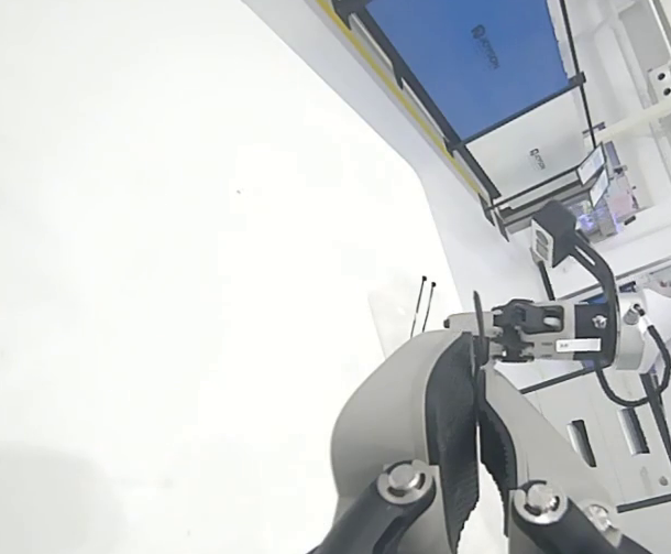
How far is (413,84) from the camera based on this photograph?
8.098 feet

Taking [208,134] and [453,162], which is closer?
[208,134]

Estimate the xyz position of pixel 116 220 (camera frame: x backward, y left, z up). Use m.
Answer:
(-0.294, 0.103, 0.024)

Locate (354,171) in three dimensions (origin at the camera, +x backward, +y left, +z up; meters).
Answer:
(-0.582, -0.031, 0.114)

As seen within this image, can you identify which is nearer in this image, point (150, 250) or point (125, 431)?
point (125, 431)

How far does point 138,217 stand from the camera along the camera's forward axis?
306mm

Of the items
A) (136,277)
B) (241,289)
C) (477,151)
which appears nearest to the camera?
(136,277)

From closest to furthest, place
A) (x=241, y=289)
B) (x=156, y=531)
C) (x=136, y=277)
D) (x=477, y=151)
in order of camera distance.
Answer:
(x=156, y=531), (x=136, y=277), (x=241, y=289), (x=477, y=151)

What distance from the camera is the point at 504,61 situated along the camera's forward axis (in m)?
2.33

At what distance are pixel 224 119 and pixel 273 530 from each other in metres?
0.29

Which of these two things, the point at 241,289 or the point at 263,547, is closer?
the point at 263,547

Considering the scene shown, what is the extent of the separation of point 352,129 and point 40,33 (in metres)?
0.36

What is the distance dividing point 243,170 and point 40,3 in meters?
0.13

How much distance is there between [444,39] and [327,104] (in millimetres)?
1940

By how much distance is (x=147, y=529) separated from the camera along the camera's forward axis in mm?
234

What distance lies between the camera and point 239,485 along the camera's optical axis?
282 mm

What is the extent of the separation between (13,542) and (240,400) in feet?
0.41

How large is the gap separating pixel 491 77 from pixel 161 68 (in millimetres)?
2384

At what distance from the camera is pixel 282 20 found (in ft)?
6.38

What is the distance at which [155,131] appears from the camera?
1.131 ft

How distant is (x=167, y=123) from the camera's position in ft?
1.17

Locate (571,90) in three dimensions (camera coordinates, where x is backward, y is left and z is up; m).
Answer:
(-2.546, -1.284, 0.997)

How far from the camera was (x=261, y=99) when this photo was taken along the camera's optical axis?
46.4cm
